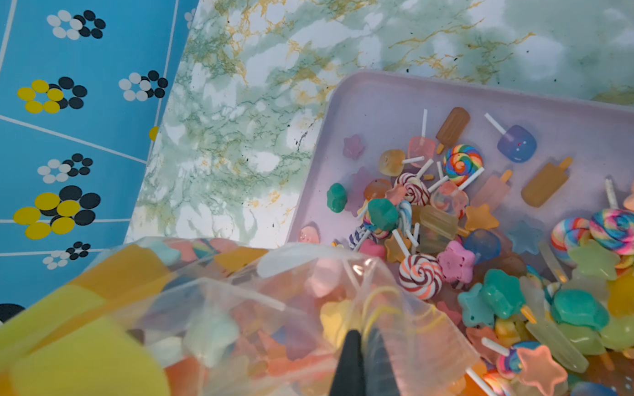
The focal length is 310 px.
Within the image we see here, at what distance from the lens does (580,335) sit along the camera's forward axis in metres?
0.139

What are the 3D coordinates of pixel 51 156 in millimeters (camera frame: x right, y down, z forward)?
(-400, -62, 515)

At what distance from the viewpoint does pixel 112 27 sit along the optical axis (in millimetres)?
500

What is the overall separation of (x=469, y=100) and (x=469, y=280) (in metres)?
0.122

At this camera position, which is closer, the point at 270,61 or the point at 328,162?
the point at 328,162

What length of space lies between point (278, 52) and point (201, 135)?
155mm

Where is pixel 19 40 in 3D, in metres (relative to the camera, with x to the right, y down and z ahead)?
(-0.392, -0.199, 0.445)

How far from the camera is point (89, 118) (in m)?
0.526

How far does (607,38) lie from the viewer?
0.167 m

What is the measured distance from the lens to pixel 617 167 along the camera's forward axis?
0.157m

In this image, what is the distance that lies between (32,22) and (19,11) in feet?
0.048

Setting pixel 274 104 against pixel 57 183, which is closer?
pixel 274 104

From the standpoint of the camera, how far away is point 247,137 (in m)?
0.367

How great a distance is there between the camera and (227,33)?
41.8 cm

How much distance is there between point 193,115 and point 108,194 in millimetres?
256

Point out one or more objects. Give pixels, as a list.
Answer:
- bag (230, 331)

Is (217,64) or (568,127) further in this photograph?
(217,64)

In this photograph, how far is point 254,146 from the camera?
359 millimetres
